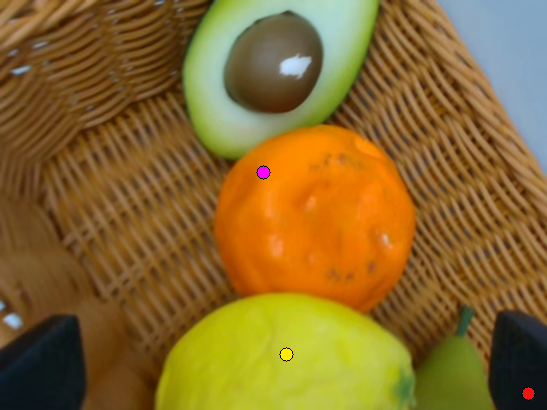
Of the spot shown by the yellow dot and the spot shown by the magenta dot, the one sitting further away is the spot shown by the magenta dot.
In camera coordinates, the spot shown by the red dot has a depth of 11 centimeters.
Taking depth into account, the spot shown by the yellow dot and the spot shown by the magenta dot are 7 centimeters apart.
